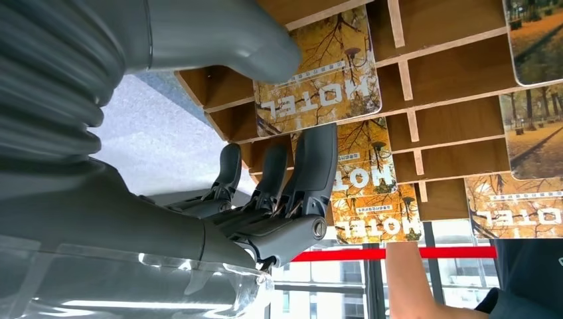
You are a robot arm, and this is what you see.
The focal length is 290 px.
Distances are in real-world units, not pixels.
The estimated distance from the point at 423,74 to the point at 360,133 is 36 mm.
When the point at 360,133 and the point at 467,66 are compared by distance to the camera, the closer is the point at 467,66.
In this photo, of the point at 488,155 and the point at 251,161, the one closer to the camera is the point at 488,155.
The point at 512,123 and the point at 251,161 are 124 mm apart.
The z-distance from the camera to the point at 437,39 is 95 mm.
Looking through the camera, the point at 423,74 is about 116 mm away.
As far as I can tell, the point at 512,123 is 114 mm from the camera.
